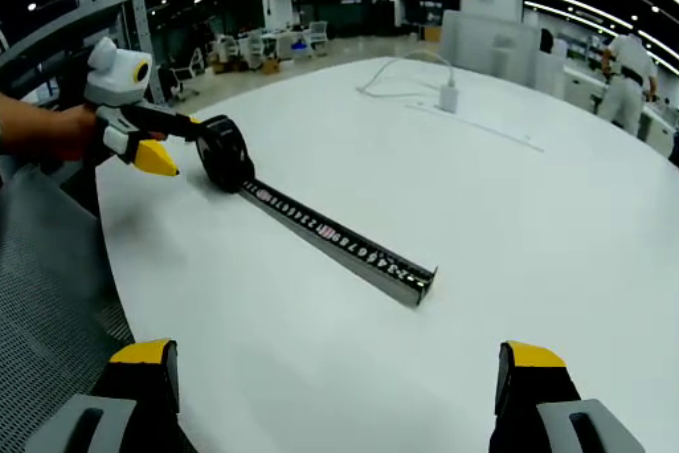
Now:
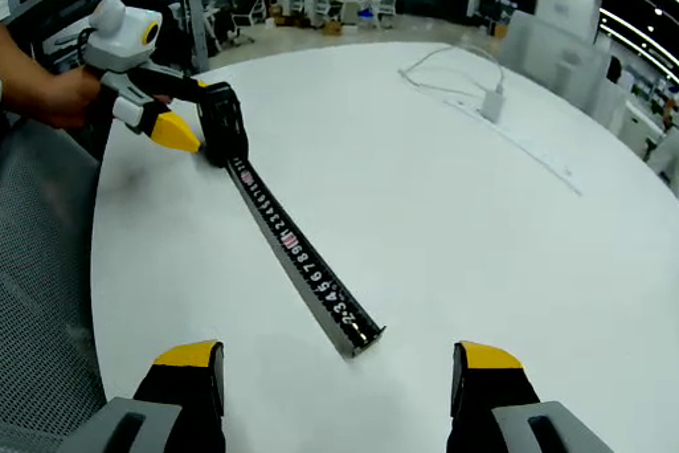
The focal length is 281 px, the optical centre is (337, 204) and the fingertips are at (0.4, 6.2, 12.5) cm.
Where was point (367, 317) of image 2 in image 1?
[418, 267]
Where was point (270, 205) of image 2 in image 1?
[297, 210]
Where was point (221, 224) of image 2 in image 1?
[254, 238]
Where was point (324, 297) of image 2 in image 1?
[376, 265]
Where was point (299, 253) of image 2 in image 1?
[340, 239]
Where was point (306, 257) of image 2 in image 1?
[347, 240]
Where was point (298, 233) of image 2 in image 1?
[332, 224]
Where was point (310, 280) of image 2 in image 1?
[358, 256]
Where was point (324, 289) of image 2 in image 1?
[373, 259]
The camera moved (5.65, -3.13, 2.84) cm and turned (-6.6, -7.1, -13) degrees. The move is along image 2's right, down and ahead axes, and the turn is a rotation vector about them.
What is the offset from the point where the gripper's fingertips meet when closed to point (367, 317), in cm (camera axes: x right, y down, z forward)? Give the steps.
Match in image 1: (418, 267)
Lens distortion: small
Without the rotation = (418, 267) rotated by (6.6, 7.1, 13) degrees = (441, 257)
Disparity in x = 441 − 367 = 74 px
Pixels from centre = 441 − 337 = 104 px
Depth = (focal length × move right − pixels from centre × move ahead) ÷ disparity = (281 × 5.65 − 104 × 2.84) ÷ 74 = (1587.65 − 295.36) ÷ 74 = 1292.29 ÷ 74 = 17.5 cm
Right of the camera ≈ 2.0 cm
Down from the camera ≈ 7.5 cm
From the fingertips = (right, down, depth) − fingertips = (2.0, 7.5, 17.5) − (0.4, 6.2, 12.5) = (1.6, 1.3, 5.0) cm
Between the fingers? no
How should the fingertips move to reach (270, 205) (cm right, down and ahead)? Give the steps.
Match in image 1: (297, 210)
Lens distortion: small
Without the rotation = (297, 210) rotated by (6.6, 7.1, 13) degrees = (335, 173)
Disparity in x = 335 − 270 = 65 px
Pixels from centre = 335 − 337 = -2 px
Depth = (focal length × move right − pixels from centre × move ahead) ÷ disparity = (281 × 5.65 − (-2) × 2.84) ÷ 65 = (1587.65 − (-5.68)) ÷ 65 = 1593.33 ÷ 65 = 24.5 cm
Right of the camera = (x − centre x) × depth ÷ focal length = (270 − 337) × 24.5 ÷ 281 = -5.8 cm
Down from the camera = (y − centre y) × depth ÷ focal length = (205 − 204) × 24.5 ÷ 281 = 0.1 cm
From the fingertips = (right, down, depth) − fingertips = (-5.8, 0.1, 24.5) − (0.4, 6.2, 12.5) = (-6.2, -6.1, 12.0) cm
Between the fingers? no
